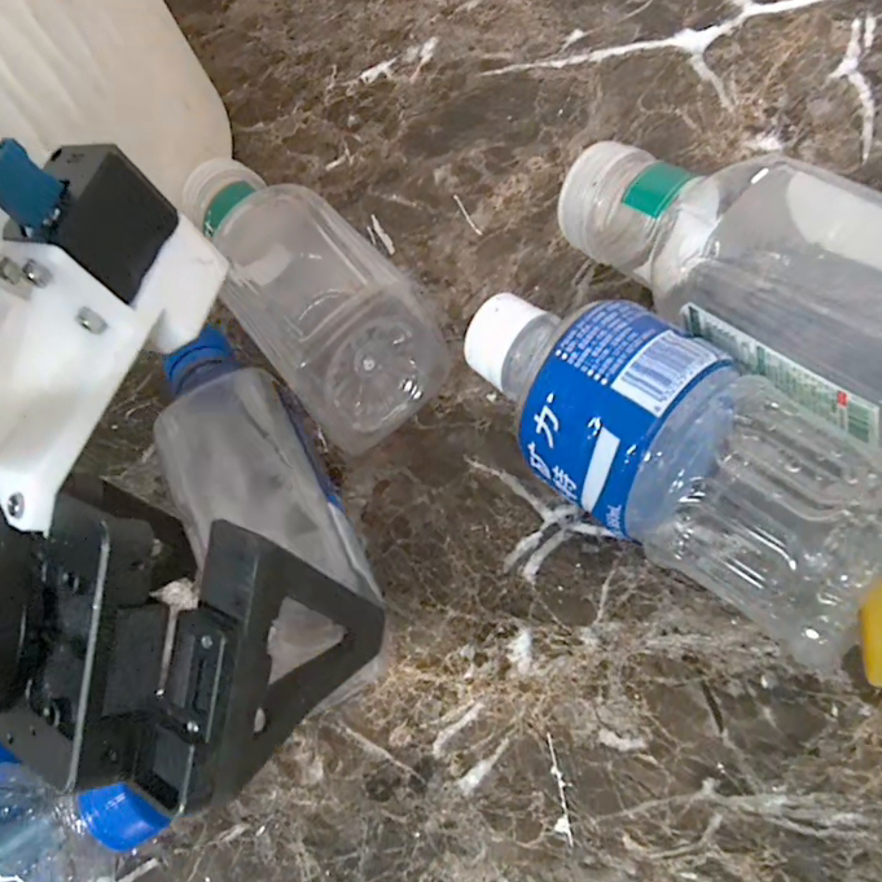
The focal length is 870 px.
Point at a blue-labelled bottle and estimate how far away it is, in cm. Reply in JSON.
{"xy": [670, 443], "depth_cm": 25.5}
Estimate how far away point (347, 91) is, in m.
0.45
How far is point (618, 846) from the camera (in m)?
0.28
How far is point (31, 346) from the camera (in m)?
0.22
